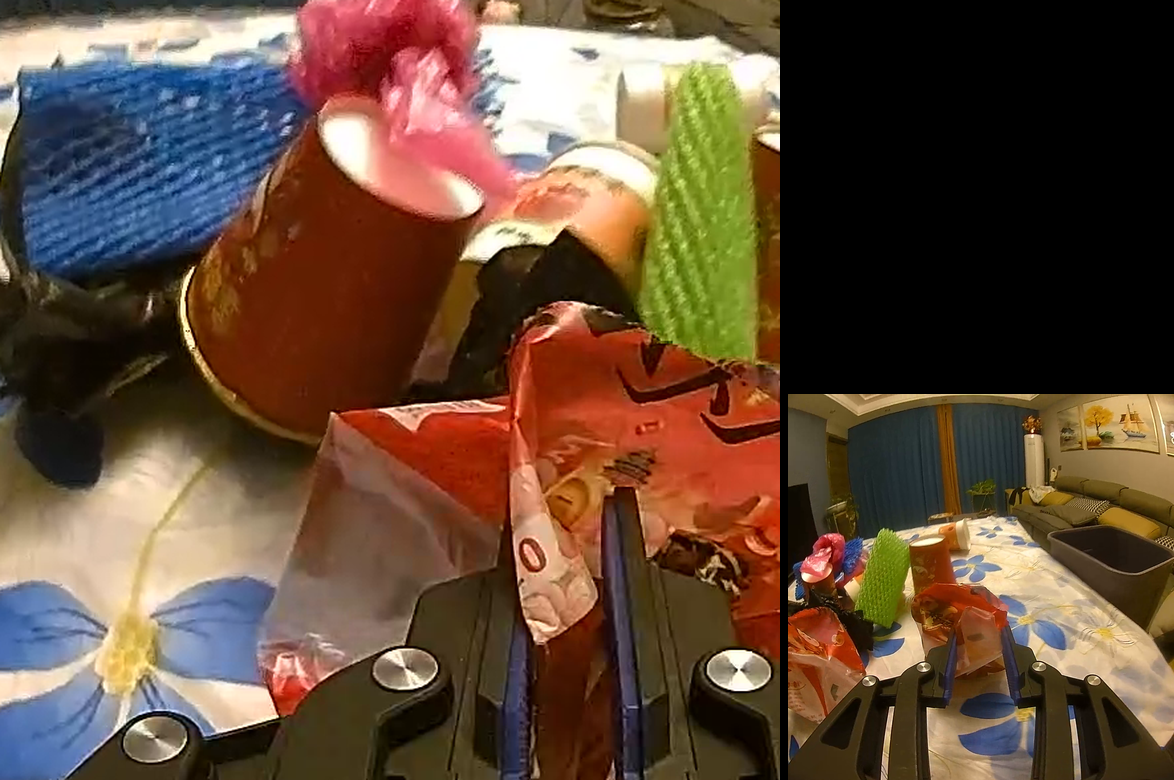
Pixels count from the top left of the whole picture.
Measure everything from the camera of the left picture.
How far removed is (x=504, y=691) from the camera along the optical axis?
8.0cm

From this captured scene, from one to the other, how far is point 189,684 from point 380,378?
3.96 inches

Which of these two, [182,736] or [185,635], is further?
[185,635]

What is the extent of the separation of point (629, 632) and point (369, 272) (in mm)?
138

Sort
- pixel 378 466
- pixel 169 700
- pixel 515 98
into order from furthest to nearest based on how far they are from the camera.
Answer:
1. pixel 515 98
2. pixel 169 700
3. pixel 378 466

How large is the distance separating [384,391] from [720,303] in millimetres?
104

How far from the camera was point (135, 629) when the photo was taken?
198 millimetres

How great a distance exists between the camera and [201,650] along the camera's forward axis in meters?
0.195

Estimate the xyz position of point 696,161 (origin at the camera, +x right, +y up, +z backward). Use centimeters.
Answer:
(9.8, 7.4, -24.1)

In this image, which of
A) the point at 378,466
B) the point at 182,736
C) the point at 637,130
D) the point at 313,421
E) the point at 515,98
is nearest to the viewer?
the point at 182,736

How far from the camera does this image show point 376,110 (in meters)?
0.209

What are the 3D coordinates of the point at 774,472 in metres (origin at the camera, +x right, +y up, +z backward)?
(0.062, -0.015, -0.122)

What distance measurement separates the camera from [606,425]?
12.1 cm

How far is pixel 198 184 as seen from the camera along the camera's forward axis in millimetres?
264

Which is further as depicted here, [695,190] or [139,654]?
[695,190]

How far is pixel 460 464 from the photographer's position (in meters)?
0.131

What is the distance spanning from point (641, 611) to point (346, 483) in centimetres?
6.9

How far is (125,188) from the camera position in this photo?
0.257 m

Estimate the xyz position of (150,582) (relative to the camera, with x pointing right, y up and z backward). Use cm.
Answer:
(-6.7, -5.2, -21.0)

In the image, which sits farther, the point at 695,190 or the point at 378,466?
the point at 695,190

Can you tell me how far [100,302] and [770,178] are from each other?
0.234 m

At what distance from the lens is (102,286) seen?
9.86 inches

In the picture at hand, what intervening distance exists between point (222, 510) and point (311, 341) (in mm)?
57
